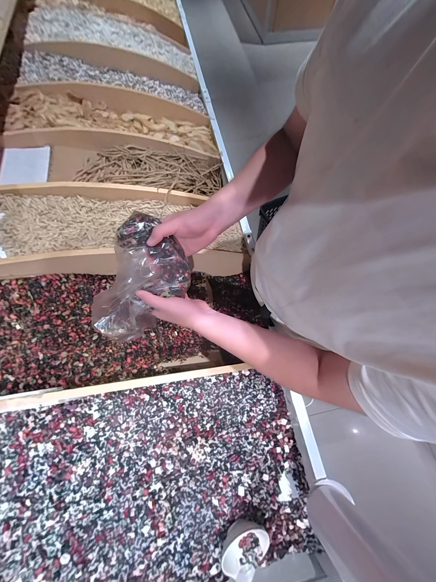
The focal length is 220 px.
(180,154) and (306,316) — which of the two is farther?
(180,154)

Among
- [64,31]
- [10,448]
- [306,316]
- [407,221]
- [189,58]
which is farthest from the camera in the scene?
[189,58]

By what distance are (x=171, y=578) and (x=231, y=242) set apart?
0.80 metres

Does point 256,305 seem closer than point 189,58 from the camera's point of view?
Yes

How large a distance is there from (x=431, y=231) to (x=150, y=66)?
129.6 cm

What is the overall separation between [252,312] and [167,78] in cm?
112.3

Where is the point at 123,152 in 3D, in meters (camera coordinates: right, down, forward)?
(-0.299, -0.436, 0.688)

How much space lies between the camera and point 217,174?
880mm

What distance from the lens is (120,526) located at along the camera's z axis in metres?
0.46

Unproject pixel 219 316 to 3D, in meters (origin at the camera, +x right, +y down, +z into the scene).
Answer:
(0.002, 0.048, 0.421)

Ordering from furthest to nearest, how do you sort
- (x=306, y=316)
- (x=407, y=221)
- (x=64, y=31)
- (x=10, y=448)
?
(x=64, y=31) > (x=10, y=448) > (x=306, y=316) > (x=407, y=221)

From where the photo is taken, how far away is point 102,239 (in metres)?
0.56

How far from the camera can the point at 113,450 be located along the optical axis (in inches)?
18.30

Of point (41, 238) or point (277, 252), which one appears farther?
point (41, 238)

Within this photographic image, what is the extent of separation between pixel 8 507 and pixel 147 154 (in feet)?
3.08

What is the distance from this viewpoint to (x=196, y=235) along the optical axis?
1.340 feet

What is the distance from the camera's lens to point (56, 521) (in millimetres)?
434

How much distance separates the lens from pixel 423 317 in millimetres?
177

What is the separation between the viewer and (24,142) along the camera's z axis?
0.63m

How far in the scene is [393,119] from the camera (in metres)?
0.18

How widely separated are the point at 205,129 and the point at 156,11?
3.097 feet

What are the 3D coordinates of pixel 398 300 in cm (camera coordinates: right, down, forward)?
(16.0, 0.8, 19.3)

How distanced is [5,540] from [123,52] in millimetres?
1529
